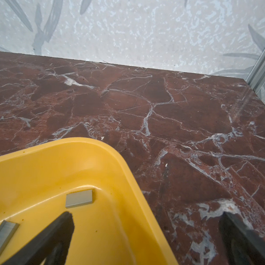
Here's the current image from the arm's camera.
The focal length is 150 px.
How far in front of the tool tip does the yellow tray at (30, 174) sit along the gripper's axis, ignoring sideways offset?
about 4.4 centimetres
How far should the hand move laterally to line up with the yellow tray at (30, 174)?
10.1 centimetres left
